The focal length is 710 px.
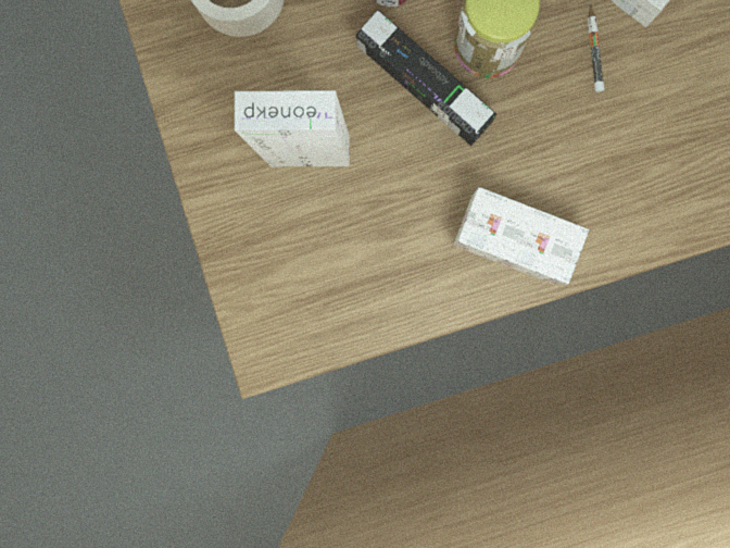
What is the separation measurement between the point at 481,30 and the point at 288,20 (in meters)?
0.25

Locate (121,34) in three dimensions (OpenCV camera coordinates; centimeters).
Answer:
(-51.7, -50.8, 153.7)

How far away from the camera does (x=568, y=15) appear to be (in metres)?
0.82

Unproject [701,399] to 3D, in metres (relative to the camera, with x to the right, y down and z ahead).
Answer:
(0.415, 0.155, 0.857)

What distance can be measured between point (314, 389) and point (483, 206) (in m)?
0.84

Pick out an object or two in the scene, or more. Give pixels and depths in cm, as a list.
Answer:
- box [520,237]: 75.3 cm
- pencil [595,51]: 81.2 cm

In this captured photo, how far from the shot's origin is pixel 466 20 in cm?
72.1

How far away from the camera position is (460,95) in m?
0.79

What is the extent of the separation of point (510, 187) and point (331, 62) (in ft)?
0.84

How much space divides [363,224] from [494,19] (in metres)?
0.27

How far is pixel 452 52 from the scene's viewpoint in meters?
0.83

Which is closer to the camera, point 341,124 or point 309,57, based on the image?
point 341,124

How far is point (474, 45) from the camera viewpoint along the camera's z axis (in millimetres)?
739

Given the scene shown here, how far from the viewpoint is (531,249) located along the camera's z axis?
752 millimetres

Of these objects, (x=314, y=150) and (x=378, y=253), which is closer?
(x=314, y=150)

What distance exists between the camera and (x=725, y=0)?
0.82m

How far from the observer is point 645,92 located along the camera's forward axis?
818 mm

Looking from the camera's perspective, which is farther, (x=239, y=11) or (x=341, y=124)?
(x=239, y=11)
